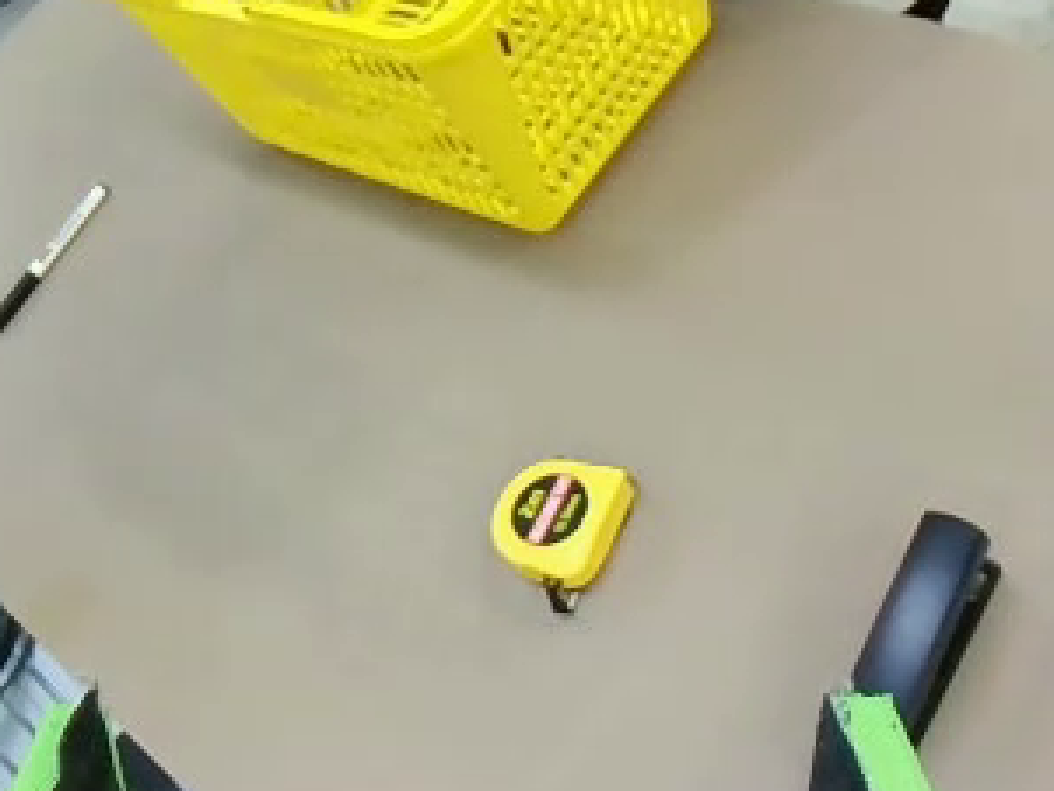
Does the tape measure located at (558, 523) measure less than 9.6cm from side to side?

yes

